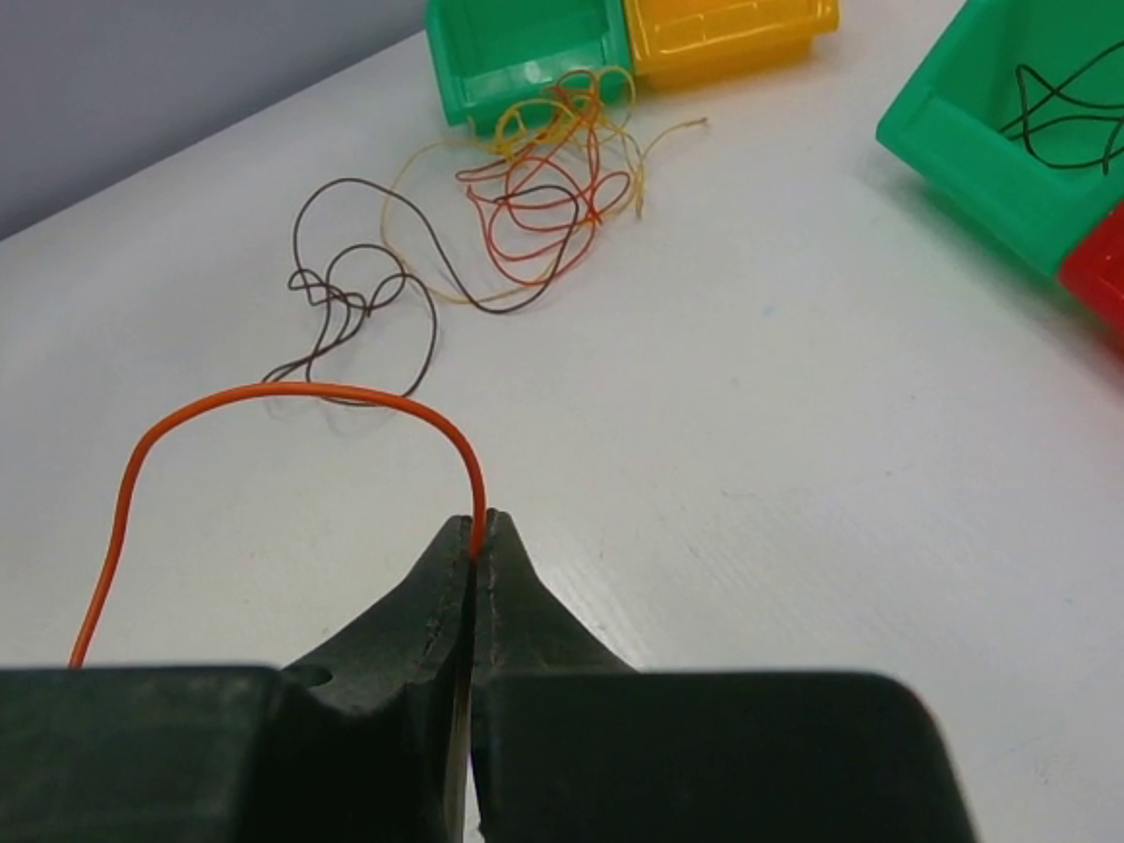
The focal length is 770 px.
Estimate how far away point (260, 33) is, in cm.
63.5
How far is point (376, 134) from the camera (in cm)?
55.9
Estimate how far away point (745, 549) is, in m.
0.276
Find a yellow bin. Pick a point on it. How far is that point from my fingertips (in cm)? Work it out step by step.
Where the fingertips would meet: pixel (480, 531), depth ≈ 14.9 cm
Yellow bin: pixel (708, 20), depth ≈ 45.3 cm
Forward = object depth - fingertip depth = 45.3 - 14.9 = 30.4 cm
Right of the fingertips ≈ 12.5 cm
Down from the fingertips ≈ -26.5 cm
Straight-line distance = sqrt(forward^2 + right^2 + down^2) = sqrt(30.4^2 + 12.5^2 + (-26.5)^2) = 42.2 cm
